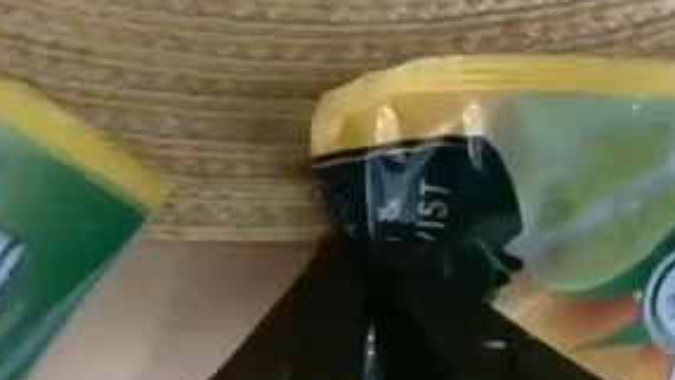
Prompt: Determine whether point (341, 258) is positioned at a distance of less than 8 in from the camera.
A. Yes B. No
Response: A

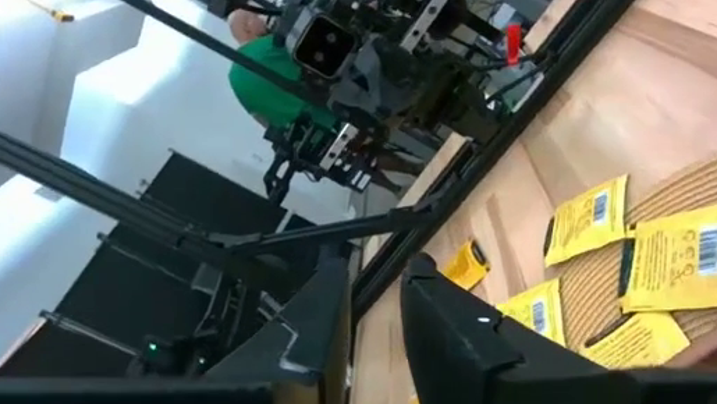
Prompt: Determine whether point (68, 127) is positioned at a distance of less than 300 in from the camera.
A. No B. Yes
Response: B

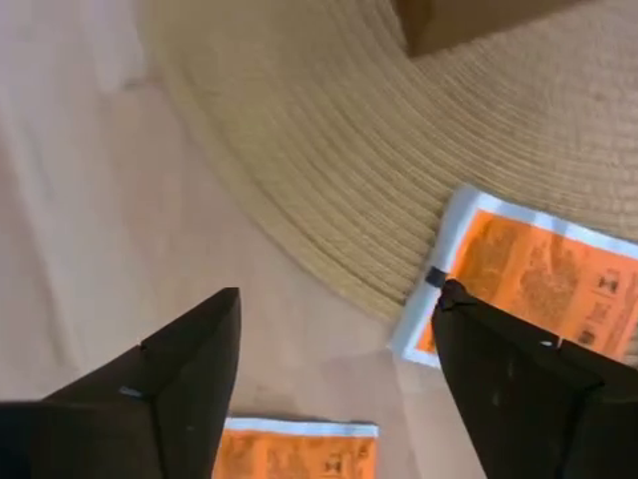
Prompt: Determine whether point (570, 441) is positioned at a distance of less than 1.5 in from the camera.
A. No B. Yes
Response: A

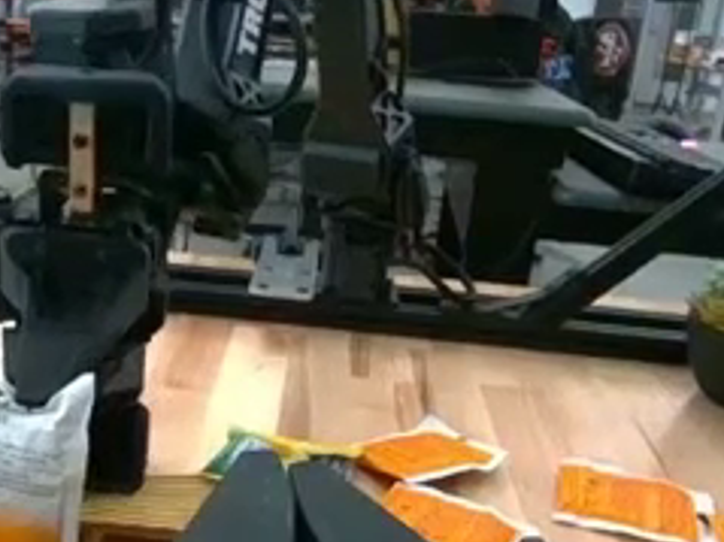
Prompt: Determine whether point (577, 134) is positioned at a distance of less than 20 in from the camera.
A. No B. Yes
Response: A

